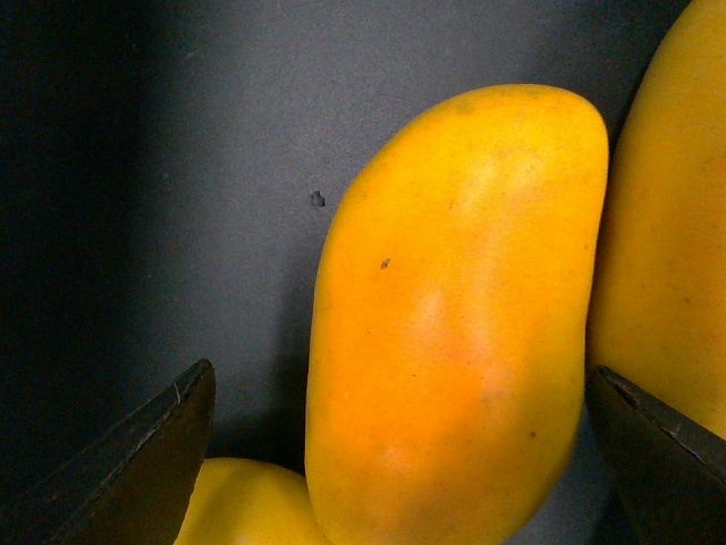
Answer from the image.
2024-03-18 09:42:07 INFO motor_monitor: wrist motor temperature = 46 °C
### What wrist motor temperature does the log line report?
The log line reports a wrist motor temperature of 46 °C.

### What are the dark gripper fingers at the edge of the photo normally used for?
They are normally used for grasping and holding objects.

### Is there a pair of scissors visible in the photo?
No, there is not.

### Say which is nearer to the lens: the mango at column 455, row 228 or the point at column 170, row 170. Use a full sentence.
Of the mango at column 455, row 228 and the point at column 170, row 170, the lower depth value goes to the mango.

### What's the distance between the spot at column 210, row 273 and the spot at column 623, row 286? [centimeters] Use a full sentence.
The real-world distance between the spot at column 210, row 273 and the spot at column 623, row 286 is approximately 11.3 cm.

### How far from the point at column 170, row 170 is the mango at column 455, row 228? [centimeters] Use a full sentence.
distance from the mango at column 455, row 228 to the point at column 170, row 170 is roughly 9.8 cm

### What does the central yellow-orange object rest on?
A dark grey surface.

### whats closer to the camera the spot at column 623, row 286 or the spot at column 221, row 157
Use a full sentence.
Looking at the spot at column 623, row 286 and the spot at column 221, row 157, the camera sits closer to the spot at column 623, row 286.

